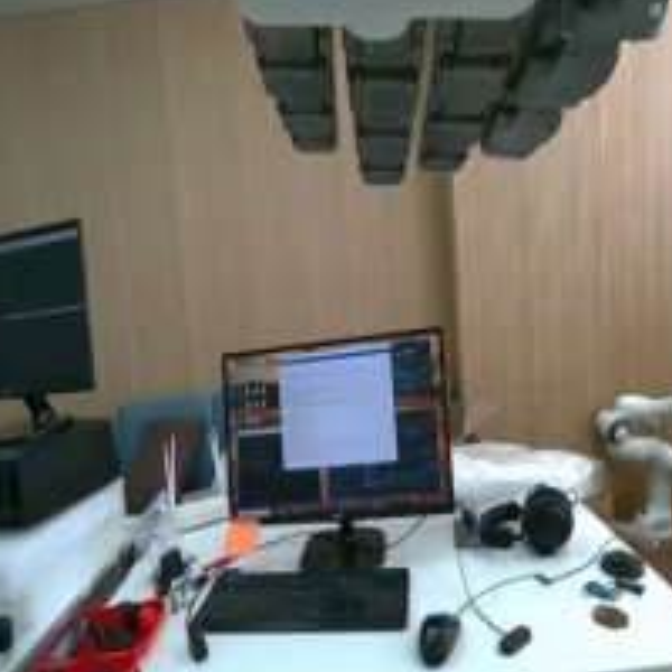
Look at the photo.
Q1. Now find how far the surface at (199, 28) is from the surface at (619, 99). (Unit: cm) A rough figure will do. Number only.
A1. 236

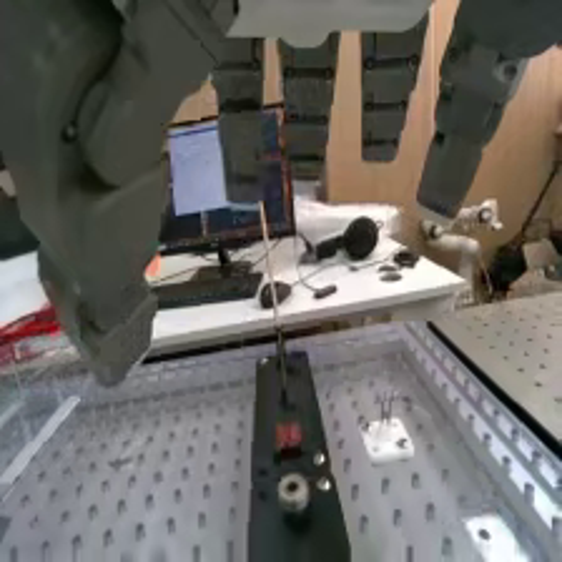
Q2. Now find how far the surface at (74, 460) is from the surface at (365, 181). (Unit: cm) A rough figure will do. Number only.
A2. 258

